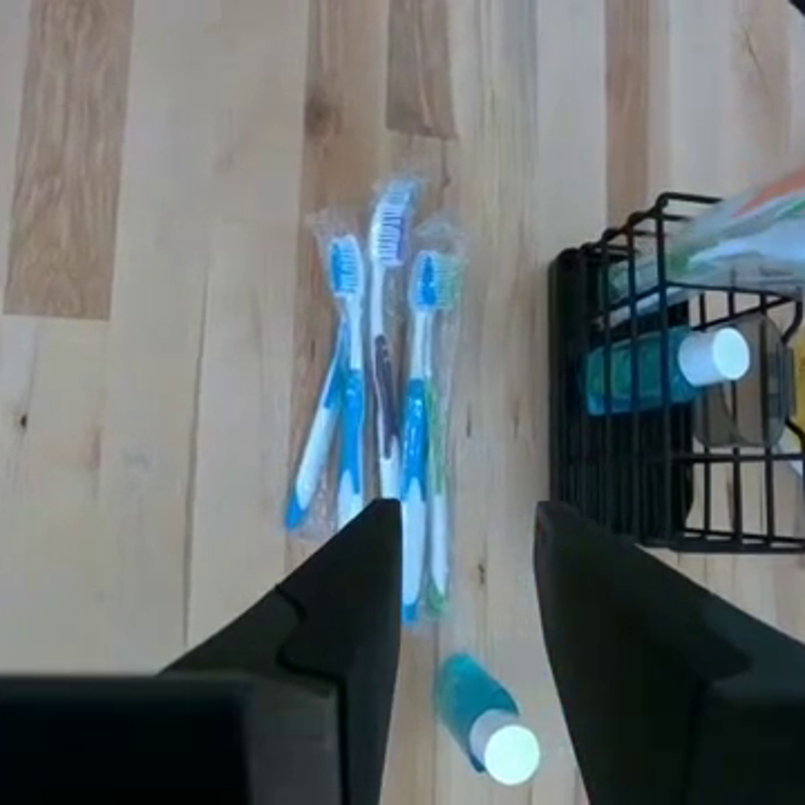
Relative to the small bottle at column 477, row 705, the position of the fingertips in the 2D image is higher.
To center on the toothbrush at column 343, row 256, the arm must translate left.
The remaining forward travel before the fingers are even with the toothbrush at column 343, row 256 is 10.0 inches.
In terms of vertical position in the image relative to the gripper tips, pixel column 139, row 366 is further up.
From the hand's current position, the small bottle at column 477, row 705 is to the right.
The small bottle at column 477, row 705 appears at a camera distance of 12.1 inches.
